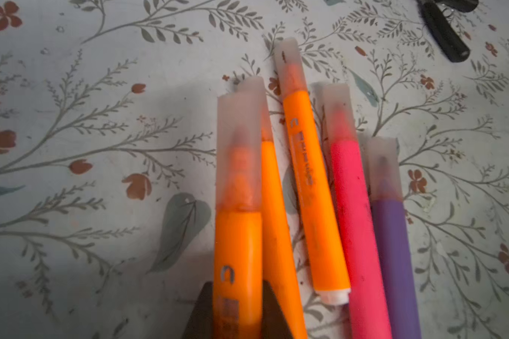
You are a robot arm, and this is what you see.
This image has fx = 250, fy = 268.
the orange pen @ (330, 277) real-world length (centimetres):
13.2
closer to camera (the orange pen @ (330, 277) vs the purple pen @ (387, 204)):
orange pen
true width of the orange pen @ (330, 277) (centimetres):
1.5
